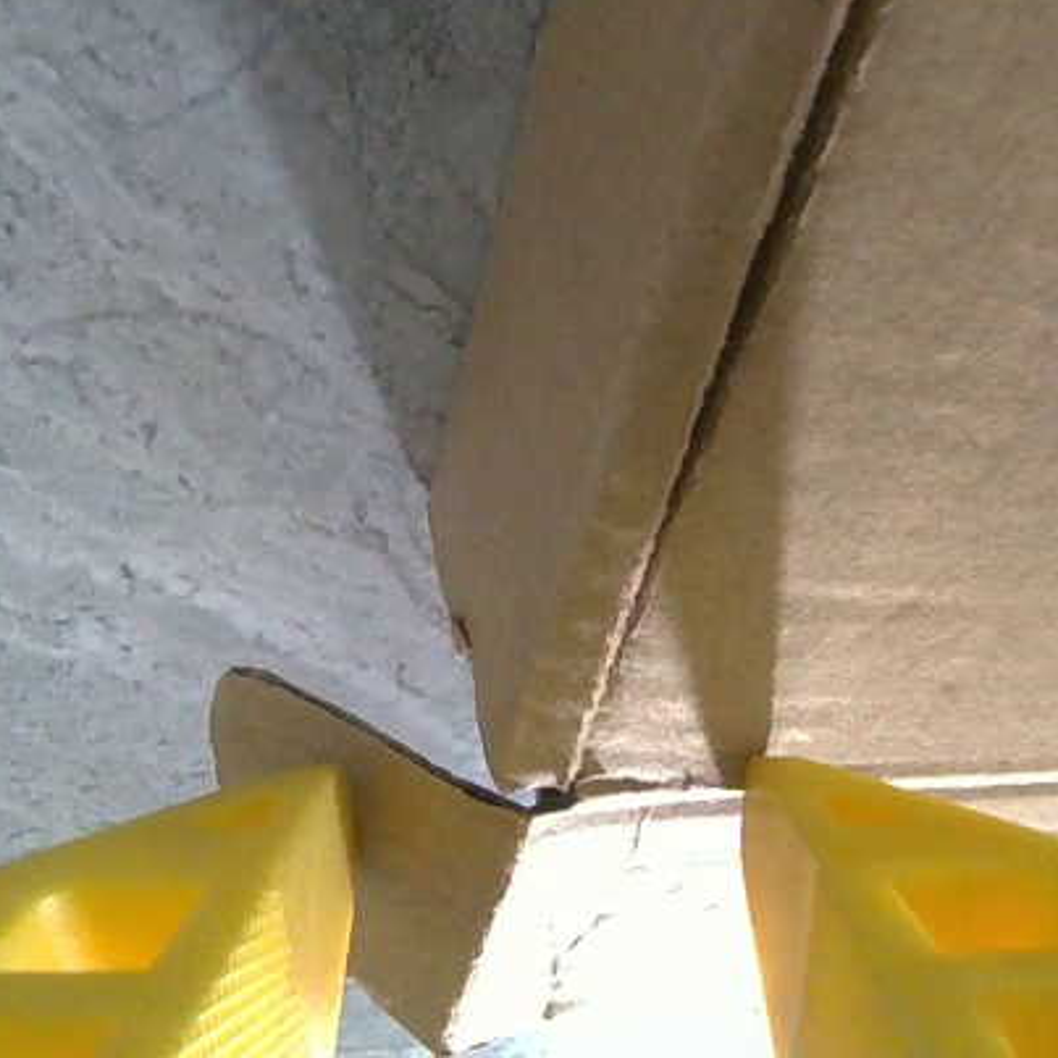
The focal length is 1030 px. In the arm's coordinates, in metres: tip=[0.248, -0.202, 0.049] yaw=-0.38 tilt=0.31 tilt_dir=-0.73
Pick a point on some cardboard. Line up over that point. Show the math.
Cardboard: pixel (901, 429)
Going straight down, the gripper lands at: (541, 817)
Gap right in the image ≈ 0.032 m
Gap up in the image ≈ 0.034 m
Image right, in the arm's axes = (cos(yaw), sin(yaw)) = (cos(-0.38), sin(-0.38)) = (0.929, -0.371)
Image up, in the arm's axes = (-sin(yaw), cos(yaw)) = (0.371, 0.929)
Move = gap right × image right + gap up × image up = 0.032 × (0.929, -0.371) + 0.034 × (0.371, 0.929) = (0.042, 0.020) m
Goal = tip + move = (0.248, -0.202) + (0.042, 0.020) = (0.290, -0.182) m
Distance to move = √(0.042² + 0.020²) = 0.047 m
Already lined up (within 0.02 m)? 0.047 ≥ 0.02, so no
